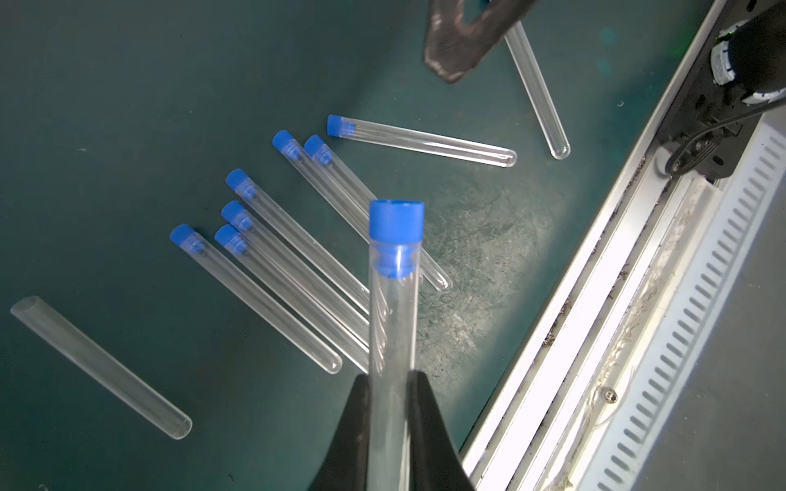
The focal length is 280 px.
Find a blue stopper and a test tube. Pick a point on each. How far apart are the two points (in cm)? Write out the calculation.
Blue stopper: pixel (236, 215), depth: about 20.9 cm
Test tube: pixel (184, 236), depth: about 20.6 cm
Offset in the image plane: about 4.0 cm
Depth offset = 20.9 - 20.6 = 0.3 cm
Total distance = sqrt(offset in the image plane^2 + depth offset^2) = sqrt(4.0^2 + 0.3^2) = 4.0 cm
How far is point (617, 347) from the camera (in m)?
0.227
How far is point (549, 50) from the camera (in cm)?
24.4
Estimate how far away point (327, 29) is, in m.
0.229
